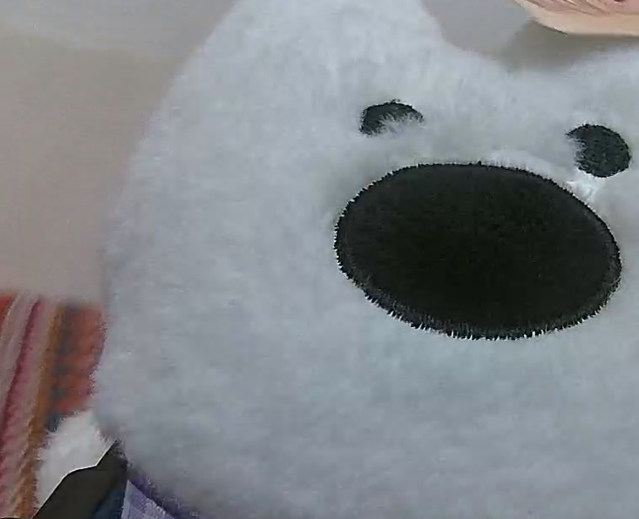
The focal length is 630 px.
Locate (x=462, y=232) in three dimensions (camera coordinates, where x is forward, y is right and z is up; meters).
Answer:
(0.076, 0.017, 0.003)

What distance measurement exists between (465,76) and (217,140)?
35 mm

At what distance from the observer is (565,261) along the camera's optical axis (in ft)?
0.235

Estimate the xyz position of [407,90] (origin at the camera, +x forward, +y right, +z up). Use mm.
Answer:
(84, 12, 23)

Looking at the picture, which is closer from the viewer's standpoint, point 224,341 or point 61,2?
point 224,341

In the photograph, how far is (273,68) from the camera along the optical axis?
89mm

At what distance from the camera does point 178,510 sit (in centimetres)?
7.4

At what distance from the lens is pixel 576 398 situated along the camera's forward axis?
0.064 meters

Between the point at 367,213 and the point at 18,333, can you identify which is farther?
the point at 18,333

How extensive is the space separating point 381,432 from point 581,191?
38mm

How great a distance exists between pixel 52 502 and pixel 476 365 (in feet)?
0.197

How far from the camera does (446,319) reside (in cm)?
7.2

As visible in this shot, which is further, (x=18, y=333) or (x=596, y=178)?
(x=18, y=333)

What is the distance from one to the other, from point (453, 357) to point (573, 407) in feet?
0.047

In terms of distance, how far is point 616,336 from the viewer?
66 millimetres

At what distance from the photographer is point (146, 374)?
8.2cm

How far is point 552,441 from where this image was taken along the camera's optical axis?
63mm

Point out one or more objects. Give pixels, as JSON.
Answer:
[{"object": "white plush dog", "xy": [432, 286]}]
